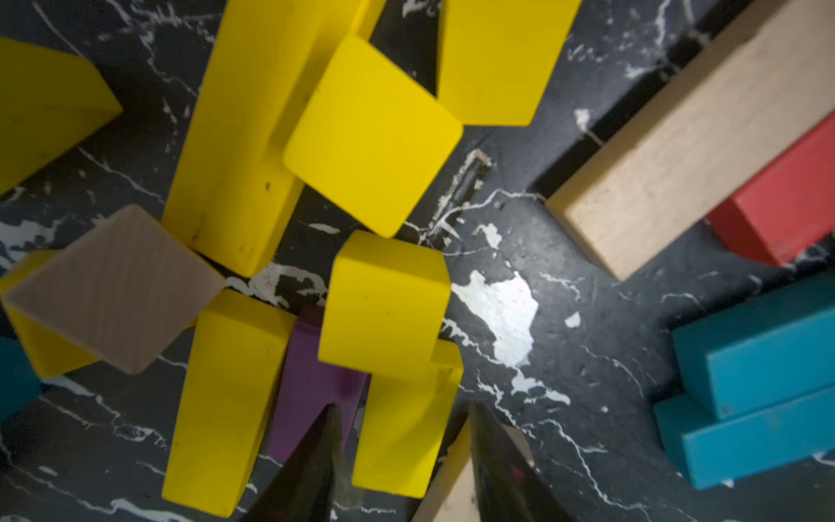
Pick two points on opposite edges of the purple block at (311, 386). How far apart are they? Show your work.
Actual span ~ 2.8 cm
Edges: (280, 379), (360, 399)
Apparent span = sqrt((360 - 280)**2 + (399 - 379)**2) = 82 px
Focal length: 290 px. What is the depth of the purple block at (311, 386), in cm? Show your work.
Depth = focal length * actual span / apparent span = 290 * 2.8 / 82 = 9.9 cm
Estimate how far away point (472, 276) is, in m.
0.103
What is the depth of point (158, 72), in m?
0.085
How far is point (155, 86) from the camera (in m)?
0.087
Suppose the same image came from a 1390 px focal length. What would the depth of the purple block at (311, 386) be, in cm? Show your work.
Depth = focal length * actual span / apparent span = 1390 * 2.8 / 82 = 47.5 cm
